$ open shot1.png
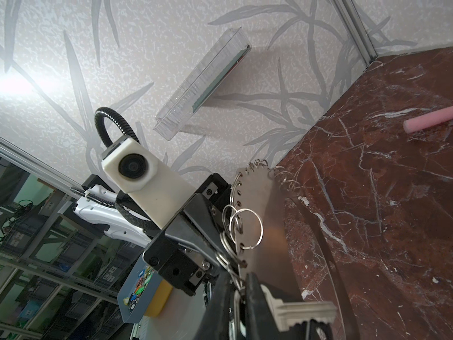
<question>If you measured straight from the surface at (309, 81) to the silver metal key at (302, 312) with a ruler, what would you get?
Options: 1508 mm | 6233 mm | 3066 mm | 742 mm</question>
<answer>742 mm</answer>
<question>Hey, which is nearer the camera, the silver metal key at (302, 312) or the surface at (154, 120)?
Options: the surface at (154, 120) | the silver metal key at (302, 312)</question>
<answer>the silver metal key at (302, 312)</answer>
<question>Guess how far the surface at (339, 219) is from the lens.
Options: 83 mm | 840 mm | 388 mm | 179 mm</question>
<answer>388 mm</answer>
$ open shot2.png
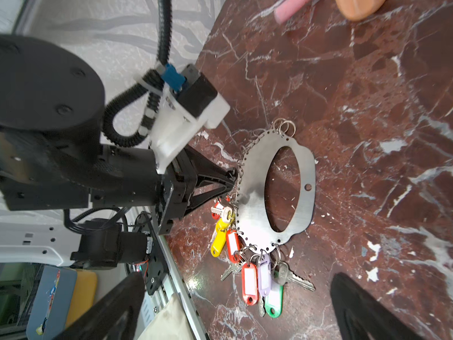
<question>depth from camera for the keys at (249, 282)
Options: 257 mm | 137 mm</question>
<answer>257 mm</answer>
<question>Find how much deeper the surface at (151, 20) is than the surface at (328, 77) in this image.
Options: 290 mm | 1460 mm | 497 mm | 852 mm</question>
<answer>290 mm</answer>
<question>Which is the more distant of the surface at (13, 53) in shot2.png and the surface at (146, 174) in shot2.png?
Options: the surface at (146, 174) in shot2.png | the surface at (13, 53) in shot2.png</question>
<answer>the surface at (146, 174) in shot2.png</answer>
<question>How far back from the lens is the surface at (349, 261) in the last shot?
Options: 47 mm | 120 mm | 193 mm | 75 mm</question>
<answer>193 mm</answer>
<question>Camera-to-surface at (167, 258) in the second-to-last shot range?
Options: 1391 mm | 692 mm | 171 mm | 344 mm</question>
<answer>171 mm</answer>
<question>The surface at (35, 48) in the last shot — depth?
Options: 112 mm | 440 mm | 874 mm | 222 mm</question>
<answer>112 mm</answer>
